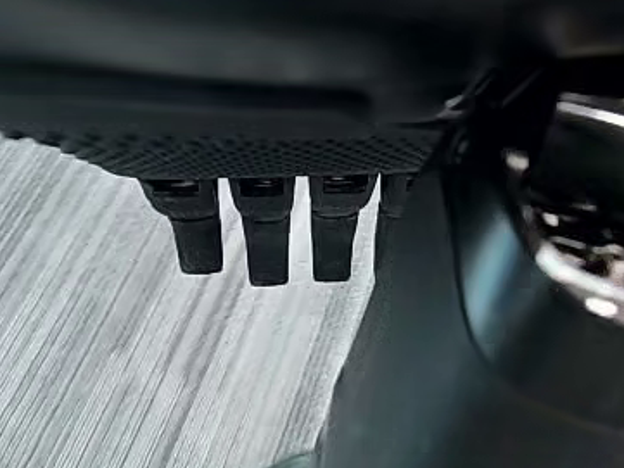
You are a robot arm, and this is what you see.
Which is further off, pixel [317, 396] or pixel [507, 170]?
Pixel [317, 396].
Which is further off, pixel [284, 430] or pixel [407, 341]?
Pixel [284, 430].
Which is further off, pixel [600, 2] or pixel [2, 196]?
Pixel [2, 196].
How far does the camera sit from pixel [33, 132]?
~6.6 centimetres.
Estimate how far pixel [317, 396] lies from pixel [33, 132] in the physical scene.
~51.0 centimetres.
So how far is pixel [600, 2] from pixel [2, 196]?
~62.8 centimetres.
